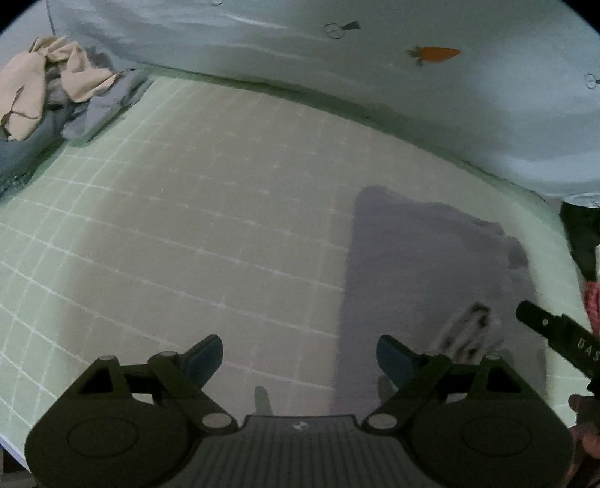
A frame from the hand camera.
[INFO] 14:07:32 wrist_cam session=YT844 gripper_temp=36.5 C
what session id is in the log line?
YT844
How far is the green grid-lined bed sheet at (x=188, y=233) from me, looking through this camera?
11.1 inches
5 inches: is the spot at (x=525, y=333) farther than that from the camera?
Yes
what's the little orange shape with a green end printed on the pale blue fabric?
a carrot
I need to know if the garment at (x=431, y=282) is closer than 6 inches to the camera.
No
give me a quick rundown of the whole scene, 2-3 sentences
A pale greenish sheet with a light grid pattern is spread out, with a flat grey piece of cloth lying on its right side. A heap of beige and grey-blue cloth sits at the upper left, and pale blue printed fabric runs along the back. The black gripper is at the bottom of the frame.
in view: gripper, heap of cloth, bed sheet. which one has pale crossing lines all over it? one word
Sheet
